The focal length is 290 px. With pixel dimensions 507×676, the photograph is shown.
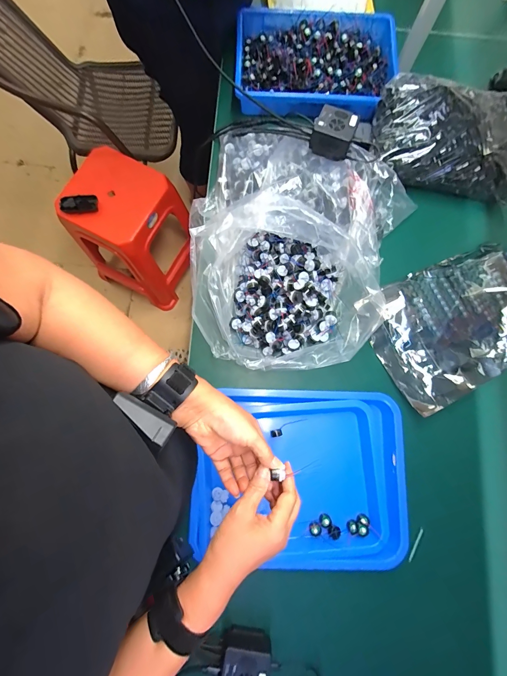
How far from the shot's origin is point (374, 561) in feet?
1.671

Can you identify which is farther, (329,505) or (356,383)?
(356,383)

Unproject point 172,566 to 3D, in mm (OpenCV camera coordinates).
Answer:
(-92, 259, 335)

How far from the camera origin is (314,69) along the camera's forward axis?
2.192ft

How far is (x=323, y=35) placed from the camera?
2.245 ft

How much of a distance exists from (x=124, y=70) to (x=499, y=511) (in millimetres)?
1876

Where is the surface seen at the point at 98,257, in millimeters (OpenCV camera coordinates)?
(-715, -371, 1361)

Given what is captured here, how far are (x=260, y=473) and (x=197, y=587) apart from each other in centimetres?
12.6

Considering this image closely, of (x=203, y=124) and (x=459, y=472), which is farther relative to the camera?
(x=203, y=124)

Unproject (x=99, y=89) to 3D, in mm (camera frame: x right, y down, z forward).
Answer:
(-619, -998, 1186)

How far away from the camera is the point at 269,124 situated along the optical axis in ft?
2.051

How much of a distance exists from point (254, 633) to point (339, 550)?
211mm

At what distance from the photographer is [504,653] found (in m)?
0.554

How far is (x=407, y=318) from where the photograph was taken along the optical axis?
1.937ft

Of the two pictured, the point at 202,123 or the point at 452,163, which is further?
the point at 202,123

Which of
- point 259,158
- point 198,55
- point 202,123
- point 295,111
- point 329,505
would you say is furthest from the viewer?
point 202,123

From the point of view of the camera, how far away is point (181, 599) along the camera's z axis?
0.984 feet

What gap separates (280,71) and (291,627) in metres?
1.168

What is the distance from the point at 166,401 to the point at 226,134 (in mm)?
616

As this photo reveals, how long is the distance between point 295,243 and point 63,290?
43.0cm

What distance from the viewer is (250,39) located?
72.9 cm

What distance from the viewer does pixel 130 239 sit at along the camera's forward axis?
3.067ft

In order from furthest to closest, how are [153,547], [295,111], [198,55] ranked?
[198,55] → [295,111] → [153,547]
